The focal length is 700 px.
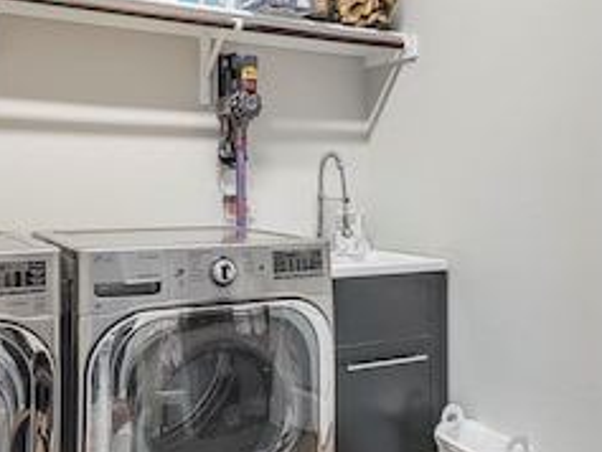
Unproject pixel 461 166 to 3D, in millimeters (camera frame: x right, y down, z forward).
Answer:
(577, -220, 2527)

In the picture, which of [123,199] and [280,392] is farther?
[123,199]

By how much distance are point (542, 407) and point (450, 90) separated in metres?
1.14

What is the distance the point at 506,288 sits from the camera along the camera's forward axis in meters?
2.36

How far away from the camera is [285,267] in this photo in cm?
191

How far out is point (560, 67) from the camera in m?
2.14

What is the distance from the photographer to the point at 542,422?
2.25 m

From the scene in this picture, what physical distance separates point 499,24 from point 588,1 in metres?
0.35

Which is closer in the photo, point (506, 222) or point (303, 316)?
point (303, 316)

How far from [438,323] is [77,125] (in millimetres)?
1472

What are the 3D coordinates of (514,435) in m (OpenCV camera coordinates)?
(0.70, 0.68, 2.33)

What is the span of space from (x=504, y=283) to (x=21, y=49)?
1.80 meters

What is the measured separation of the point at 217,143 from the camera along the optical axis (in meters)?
2.68

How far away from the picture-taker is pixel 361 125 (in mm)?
3024

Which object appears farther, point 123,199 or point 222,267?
point 123,199

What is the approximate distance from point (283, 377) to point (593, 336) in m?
0.92

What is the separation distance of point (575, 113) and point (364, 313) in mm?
944

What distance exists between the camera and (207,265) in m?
1.80

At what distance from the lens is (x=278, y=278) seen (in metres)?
1.90

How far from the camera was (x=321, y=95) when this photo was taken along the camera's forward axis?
115 inches

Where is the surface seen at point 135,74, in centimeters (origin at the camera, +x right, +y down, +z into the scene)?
(-60, -55, 252)
